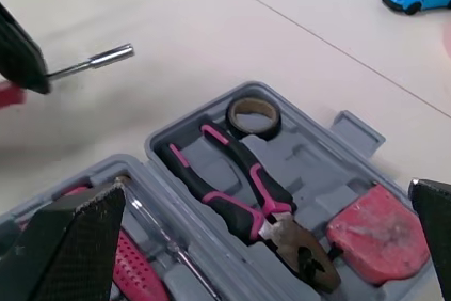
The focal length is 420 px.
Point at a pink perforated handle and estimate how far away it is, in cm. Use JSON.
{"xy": [135, 278], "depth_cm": 24.5}
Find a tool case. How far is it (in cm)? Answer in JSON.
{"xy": [322, 165], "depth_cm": 30.8}
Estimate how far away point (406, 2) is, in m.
0.45
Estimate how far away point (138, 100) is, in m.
0.36
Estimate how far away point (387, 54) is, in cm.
41.4
